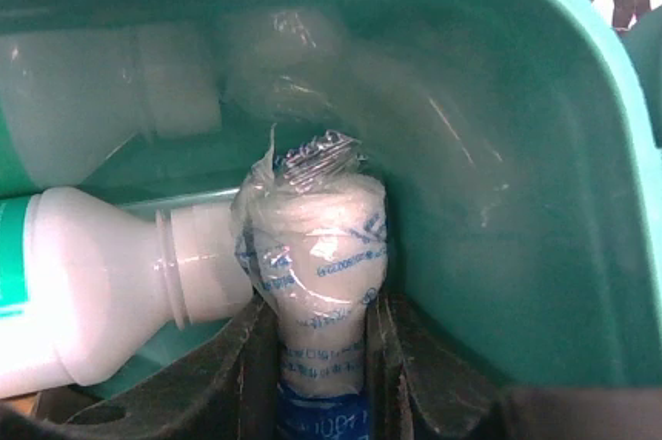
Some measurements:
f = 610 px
To grasp the white bottle @ 3,305, the jaws have to slide left.
From the fingertips, the distance to the plastic-wrapped white roll @ 316,243 comes to twenty-nine millimetres.
